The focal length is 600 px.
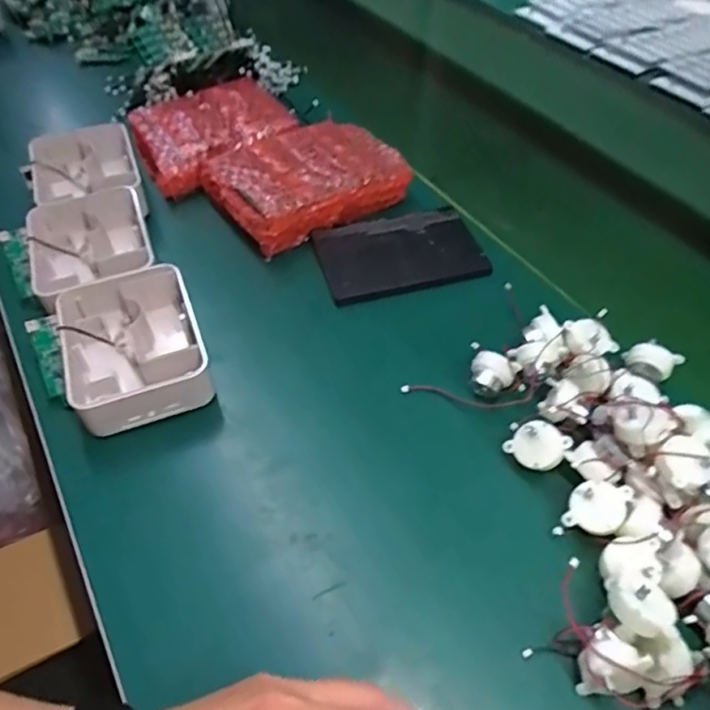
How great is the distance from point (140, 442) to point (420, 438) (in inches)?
8.44

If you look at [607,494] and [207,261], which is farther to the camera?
[207,261]

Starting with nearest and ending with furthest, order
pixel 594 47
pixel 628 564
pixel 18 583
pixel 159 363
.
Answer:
1. pixel 628 564
2. pixel 159 363
3. pixel 18 583
4. pixel 594 47

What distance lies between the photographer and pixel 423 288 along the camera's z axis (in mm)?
535

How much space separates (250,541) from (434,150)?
38.33 inches

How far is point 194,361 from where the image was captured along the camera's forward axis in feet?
1.472

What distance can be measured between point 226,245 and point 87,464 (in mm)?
237

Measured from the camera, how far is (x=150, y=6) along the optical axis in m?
0.843

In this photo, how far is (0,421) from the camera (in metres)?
0.889

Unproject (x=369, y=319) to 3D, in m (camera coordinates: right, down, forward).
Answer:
(0.013, -0.030, 0.516)

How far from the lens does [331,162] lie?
58.3cm

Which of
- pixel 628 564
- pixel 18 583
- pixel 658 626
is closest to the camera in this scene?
pixel 658 626

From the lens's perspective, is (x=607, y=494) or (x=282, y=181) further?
(x=282, y=181)

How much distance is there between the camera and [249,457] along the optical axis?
0.447 m

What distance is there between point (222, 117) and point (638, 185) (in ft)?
2.044

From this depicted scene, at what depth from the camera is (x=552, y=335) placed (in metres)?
0.467

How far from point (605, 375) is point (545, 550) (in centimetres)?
13.7

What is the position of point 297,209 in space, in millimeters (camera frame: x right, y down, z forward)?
(-52, -133, 551)

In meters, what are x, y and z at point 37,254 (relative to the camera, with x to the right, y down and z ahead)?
(-0.280, -0.088, 0.533)

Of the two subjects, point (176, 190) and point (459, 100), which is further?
point (459, 100)

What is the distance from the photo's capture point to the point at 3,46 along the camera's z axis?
2.856 feet

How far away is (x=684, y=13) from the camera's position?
0.958 m

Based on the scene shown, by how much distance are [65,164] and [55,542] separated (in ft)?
1.480
